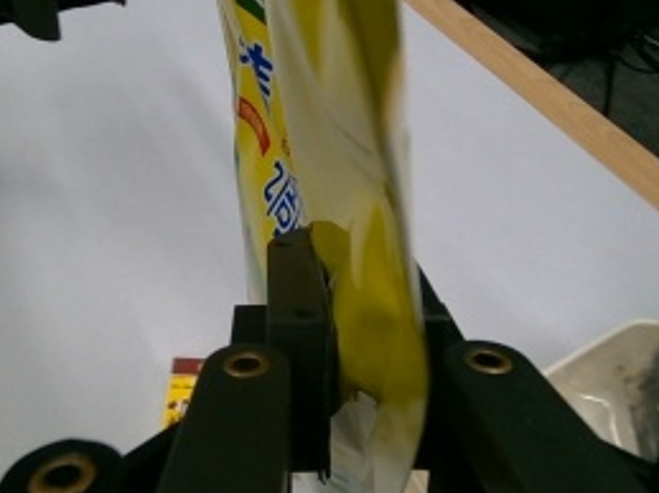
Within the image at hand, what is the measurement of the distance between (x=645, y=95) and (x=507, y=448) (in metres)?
1.87

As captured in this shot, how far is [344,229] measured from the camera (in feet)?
0.25

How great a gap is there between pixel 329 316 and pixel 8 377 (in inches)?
12.68

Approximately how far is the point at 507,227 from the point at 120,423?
1.005 ft

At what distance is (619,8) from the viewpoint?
1.59 m

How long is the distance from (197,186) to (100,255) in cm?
9.2

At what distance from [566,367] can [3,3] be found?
0.33 m

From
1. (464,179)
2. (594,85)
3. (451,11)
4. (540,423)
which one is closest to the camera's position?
(540,423)

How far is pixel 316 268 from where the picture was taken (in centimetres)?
9.4

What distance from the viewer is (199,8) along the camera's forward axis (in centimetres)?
56.9

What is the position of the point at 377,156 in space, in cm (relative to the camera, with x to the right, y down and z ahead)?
(0.5, -1.0, 6.5)

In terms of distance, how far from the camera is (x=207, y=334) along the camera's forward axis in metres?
0.36

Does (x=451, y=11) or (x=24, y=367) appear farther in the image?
(x=451, y=11)

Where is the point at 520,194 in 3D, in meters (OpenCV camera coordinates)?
(0.151, -0.042, 0.454)

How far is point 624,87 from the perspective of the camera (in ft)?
5.44

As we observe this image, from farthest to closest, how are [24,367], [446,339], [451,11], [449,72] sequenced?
[451,11]
[449,72]
[24,367]
[446,339]

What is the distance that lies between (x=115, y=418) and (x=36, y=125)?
0.27 metres

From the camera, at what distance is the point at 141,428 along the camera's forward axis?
0.32 meters

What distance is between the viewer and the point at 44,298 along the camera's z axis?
0.36 m

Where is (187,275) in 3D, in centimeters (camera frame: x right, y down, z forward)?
(-10.0, 2.0, 38.2)

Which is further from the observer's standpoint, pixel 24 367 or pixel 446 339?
pixel 24 367

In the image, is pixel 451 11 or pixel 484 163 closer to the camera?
pixel 484 163

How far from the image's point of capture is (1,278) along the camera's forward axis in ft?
1.20
